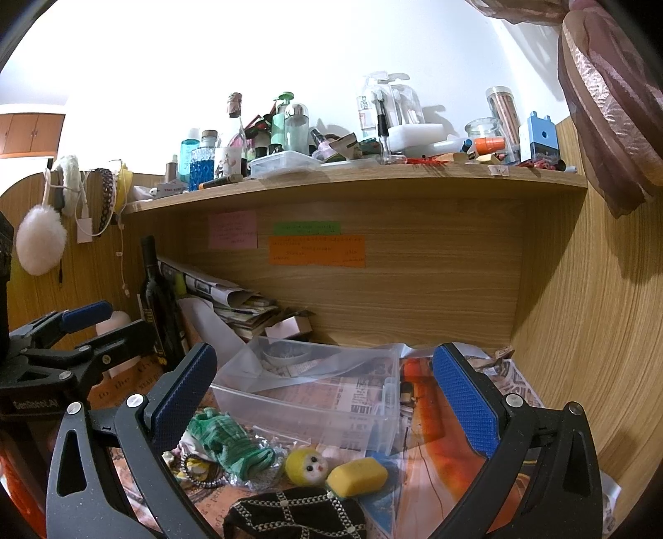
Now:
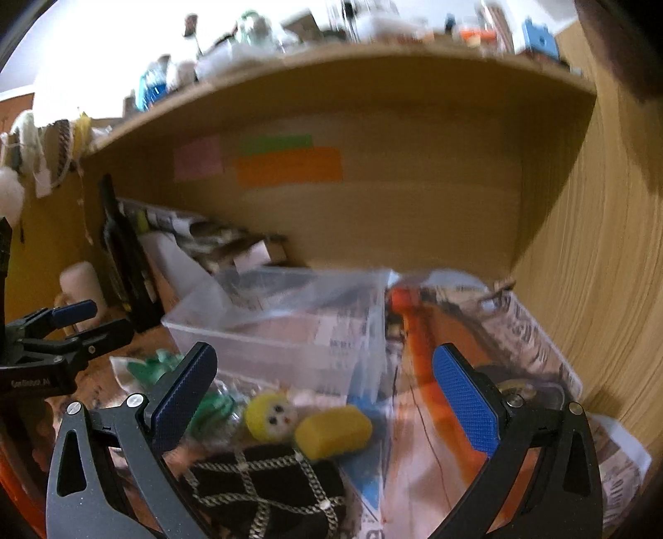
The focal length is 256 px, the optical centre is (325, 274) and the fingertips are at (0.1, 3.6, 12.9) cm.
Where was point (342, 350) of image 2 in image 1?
[361, 414]
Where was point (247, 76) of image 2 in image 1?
[295, 183]
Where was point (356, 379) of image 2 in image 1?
[373, 438]
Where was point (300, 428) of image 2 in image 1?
[331, 474]
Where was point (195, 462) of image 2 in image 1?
[244, 499]
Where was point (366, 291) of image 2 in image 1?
[381, 362]
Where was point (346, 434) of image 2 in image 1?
[368, 478]
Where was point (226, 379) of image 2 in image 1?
[264, 434]
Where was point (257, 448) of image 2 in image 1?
[295, 489]
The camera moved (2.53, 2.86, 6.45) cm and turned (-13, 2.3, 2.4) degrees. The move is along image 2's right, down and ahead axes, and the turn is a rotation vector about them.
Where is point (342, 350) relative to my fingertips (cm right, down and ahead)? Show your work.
Same point in image 1: (361, 414)
Lens distortion: too large to triangulate
Depth by eye ≈ 22.2 cm
Right of the camera ≈ 1.5 cm
Down from the camera ≈ 6.8 cm
From the fingertips = (right, down, depth) - fingertips = (1.5, 6.8, 22.2) - (0.1, 3.6, 12.9) = (1.4, 3.2, 9.3) cm
If I closed now, would that point be between the fingertips? no
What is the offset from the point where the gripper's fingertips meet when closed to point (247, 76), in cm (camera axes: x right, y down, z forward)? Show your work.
Same point in image 1: (295, 183)
Lens distortion: too large to triangulate
Depth by eye ≈ 18.0 cm
Right of the camera ≈ -7.4 cm
Down from the camera ≈ -18.7 cm
From the fingertips = (right, down, depth) - fingertips = (-7.4, -18.7, 18.0) - (0.1, 3.6, 12.9) = (-7.5, -22.3, 5.1) cm
If I closed now, would that point be between the fingertips? no
